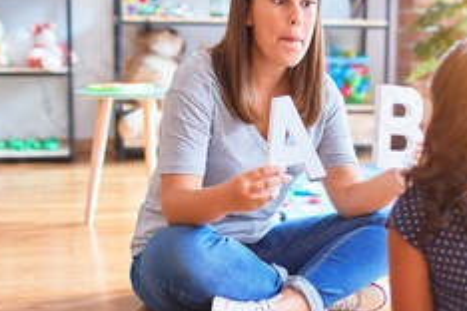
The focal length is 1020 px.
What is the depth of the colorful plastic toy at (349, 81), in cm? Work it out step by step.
Opposite edges: (349, 52), (349, 103)
Actual span ≈ 24.2 cm
Span in pixels = 103 - 52 = 51 px
Depth = focal length · actual span / span in pixels = 1020 · 24.2 / 51 = 484.0 cm
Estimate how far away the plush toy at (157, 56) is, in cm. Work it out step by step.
Opposite edges: (166, 26), (144, 82)
Actual span ≈ 27.1 cm
Span in pixels = √((166 - 144)² + (82 - 26)²) = 60 px
Depth = focal length · actual span / span in pixels = 1020 · 27.1 / 60 = 460.7 cm
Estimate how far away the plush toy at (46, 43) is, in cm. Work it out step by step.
Opposite edges: (46, 22), (46, 70)
Actual span ≈ 21.5 cm
Span in pixels = 70 - 22 = 48 px
Depth = focal length · actual span / span in pixels = 1020 · 21.5 / 48 = 456.9 cm
